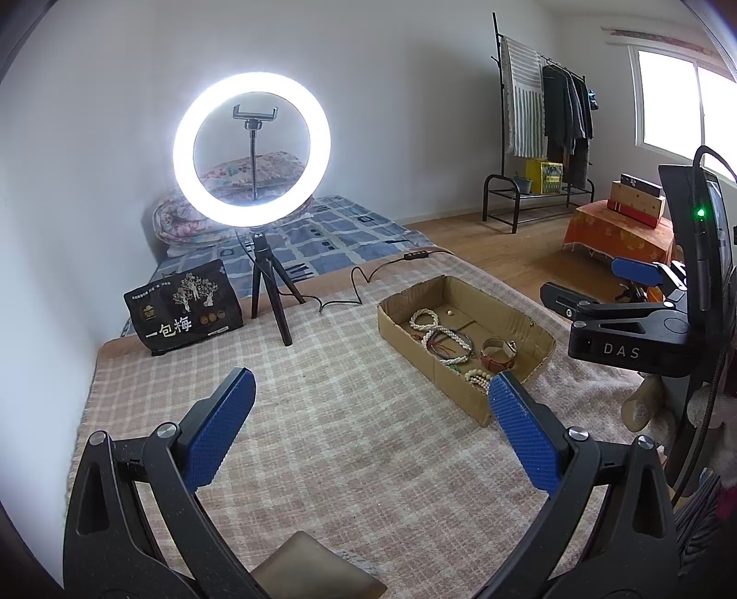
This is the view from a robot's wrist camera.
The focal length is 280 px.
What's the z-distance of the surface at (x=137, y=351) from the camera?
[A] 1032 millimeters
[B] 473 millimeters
[B] 473 millimeters
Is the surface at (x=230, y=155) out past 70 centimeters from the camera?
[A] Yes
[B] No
[A] Yes
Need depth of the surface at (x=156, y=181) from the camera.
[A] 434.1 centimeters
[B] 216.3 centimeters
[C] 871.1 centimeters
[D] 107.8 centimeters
[D] 107.8 centimeters
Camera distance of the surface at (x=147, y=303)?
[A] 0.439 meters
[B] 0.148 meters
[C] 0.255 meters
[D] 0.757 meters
[A] 0.439 meters
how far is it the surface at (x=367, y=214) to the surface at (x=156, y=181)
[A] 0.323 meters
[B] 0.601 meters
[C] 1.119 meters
[C] 1.119 meters
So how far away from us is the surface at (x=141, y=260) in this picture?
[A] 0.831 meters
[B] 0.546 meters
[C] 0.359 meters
[A] 0.831 meters
